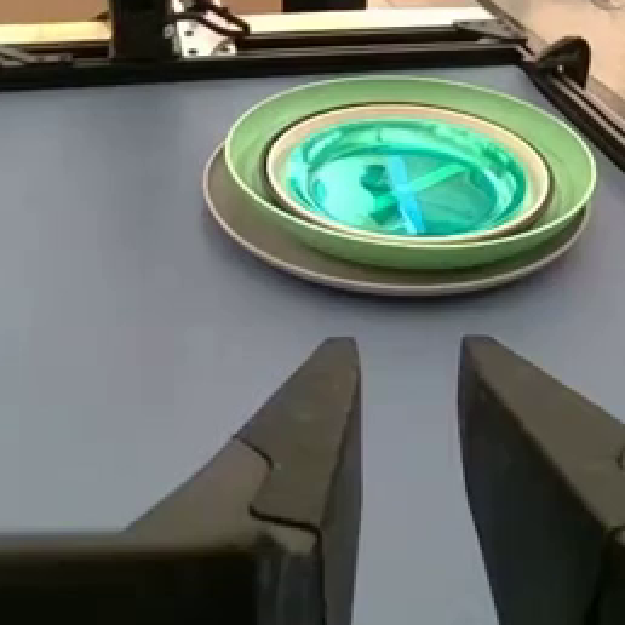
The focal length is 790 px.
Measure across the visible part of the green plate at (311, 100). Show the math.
Physical span ≈ 24.2 cm
Edge pixels: (231, 174), (594, 174)
Span in pixels = 594 − 231 = 363 px
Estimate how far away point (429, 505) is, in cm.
34.2
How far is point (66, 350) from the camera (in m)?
0.418
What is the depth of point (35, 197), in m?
0.551
